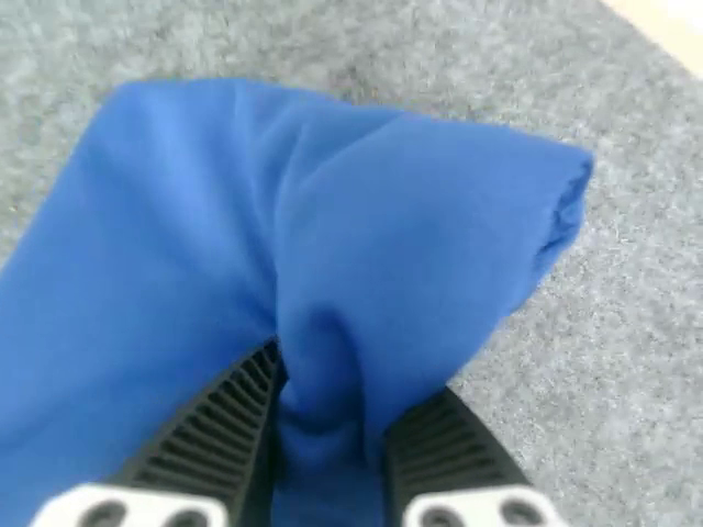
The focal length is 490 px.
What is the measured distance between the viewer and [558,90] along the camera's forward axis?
184 mm

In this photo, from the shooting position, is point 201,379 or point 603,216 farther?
point 603,216

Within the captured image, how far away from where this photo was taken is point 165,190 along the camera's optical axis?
140mm

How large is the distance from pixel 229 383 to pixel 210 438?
0.056 feet

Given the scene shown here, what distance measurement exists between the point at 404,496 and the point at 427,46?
0.520 feet

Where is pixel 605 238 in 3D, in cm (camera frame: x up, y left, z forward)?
(0.9, -8.3, 17.0)

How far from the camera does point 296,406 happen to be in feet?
0.378

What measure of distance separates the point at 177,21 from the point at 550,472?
195 millimetres

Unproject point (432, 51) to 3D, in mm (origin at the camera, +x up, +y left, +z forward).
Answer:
(79, -26, 184)

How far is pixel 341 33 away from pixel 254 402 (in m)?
0.139

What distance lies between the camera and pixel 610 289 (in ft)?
0.544

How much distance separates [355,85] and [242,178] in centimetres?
6.4

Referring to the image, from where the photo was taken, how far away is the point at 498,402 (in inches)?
5.99

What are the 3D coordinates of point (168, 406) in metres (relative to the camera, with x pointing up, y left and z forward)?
(-0.039, 0.052, 0.134)

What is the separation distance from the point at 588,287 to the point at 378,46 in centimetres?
11.3

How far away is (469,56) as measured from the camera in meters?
0.185

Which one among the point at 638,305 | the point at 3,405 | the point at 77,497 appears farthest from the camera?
the point at 638,305

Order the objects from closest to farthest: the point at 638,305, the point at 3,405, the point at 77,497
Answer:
the point at 77,497 → the point at 3,405 → the point at 638,305

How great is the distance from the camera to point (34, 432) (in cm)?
13.0

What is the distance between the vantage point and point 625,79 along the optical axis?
18.9 cm

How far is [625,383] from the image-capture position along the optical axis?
0.158 metres

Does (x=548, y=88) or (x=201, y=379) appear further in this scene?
(x=548, y=88)

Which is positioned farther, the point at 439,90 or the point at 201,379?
the point at 439,90
